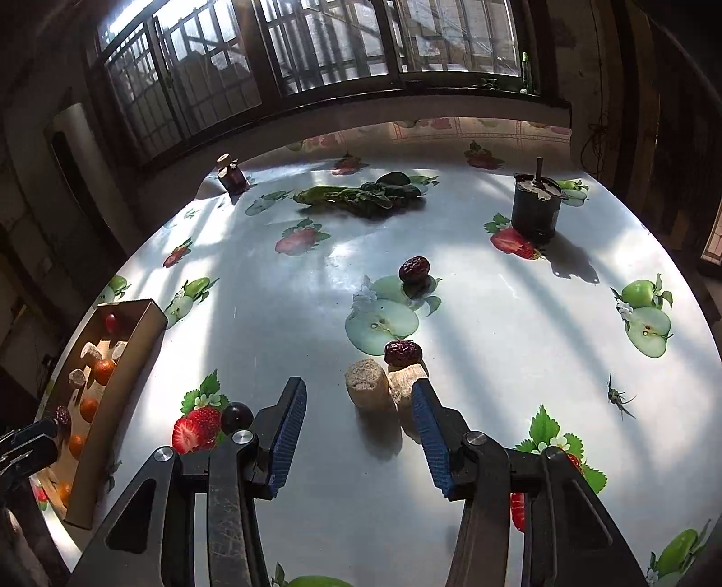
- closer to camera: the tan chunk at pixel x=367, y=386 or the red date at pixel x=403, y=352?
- The tan chunk.
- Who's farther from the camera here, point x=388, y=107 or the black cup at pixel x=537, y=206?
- The farther one is point x=388, y=107.
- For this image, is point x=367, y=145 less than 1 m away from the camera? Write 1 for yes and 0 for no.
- 1
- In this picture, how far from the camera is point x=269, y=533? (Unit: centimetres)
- Around 12.9 cm.
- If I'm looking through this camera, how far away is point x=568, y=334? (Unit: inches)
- It's about 7.0 in away.
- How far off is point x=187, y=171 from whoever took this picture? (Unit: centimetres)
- Somewhere near 126.2 cm.
